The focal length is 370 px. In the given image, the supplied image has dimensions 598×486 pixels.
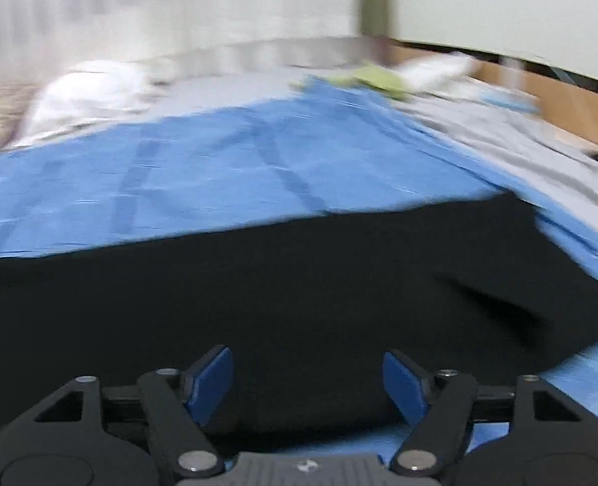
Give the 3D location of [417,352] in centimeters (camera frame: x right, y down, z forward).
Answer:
(6.7, 6.2, 20.0)

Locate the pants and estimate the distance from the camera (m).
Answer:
(263, 304), 0.246 m

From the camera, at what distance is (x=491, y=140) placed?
51.1cm

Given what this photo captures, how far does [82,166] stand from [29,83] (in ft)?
3.760

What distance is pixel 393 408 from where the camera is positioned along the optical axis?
17.0 cm

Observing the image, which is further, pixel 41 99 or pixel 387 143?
pixel 41 99

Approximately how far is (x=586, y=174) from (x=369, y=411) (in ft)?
1.608

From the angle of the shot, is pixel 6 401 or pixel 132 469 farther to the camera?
pixel 6 401

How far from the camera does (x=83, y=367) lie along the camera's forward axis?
201 millimetres

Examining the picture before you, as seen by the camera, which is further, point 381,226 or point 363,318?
point 381,226

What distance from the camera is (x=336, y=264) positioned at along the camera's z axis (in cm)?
27.7

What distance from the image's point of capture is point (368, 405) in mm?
173

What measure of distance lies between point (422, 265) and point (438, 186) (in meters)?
0.148

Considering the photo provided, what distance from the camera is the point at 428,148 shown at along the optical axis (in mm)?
484

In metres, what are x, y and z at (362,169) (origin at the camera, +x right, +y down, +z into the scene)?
(0.074, -0.088, 0.439)

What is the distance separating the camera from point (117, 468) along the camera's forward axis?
49mm

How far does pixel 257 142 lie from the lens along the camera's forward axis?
57.6 centimetres

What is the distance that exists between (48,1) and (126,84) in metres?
0.799
